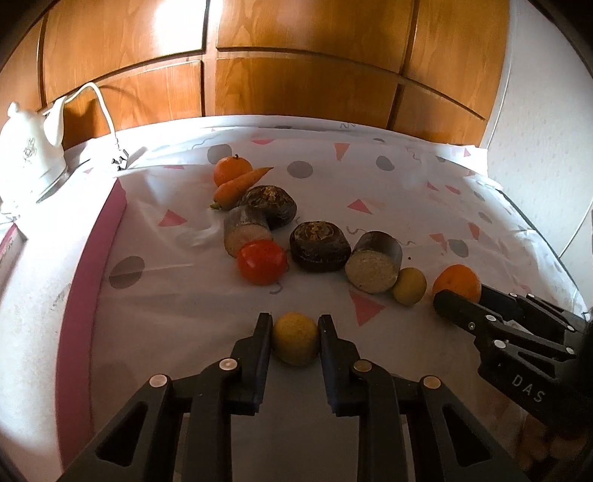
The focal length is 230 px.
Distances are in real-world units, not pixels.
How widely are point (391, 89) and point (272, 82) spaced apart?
24.7cm

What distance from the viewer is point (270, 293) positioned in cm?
13.6

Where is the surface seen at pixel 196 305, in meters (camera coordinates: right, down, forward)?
(-0.058, 0.036, 0.121)

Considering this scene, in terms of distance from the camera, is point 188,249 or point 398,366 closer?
point 398,366

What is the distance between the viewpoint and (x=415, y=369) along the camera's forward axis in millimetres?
106

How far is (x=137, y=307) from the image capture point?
111 mm

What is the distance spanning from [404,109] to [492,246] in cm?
35.9

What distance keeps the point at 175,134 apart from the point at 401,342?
1.360ft

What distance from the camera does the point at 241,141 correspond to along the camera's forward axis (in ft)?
0.865

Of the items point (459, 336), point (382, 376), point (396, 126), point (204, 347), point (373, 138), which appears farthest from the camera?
point (396, 126)

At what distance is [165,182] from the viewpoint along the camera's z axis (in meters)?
0.208

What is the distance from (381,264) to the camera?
134mm

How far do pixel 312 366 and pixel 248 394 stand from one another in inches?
2.03

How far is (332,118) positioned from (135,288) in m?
0.437

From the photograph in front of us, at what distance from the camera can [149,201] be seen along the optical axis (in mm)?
188

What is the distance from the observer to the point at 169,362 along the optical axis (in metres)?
0.092

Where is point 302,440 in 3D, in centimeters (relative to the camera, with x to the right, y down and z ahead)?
(0.3, 8.8, 7.4)

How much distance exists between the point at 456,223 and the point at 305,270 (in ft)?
0.725

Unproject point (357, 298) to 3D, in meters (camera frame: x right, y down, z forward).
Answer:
(0.039, 0.037, 0.143)

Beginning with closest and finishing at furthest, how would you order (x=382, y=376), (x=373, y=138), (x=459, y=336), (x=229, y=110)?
(x=382, y=376) < (x=459, y=336) < (x=229, y=110) < (x=373, y=138)

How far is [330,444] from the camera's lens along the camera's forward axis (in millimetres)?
73

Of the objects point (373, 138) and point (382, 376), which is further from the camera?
point (373, 138)
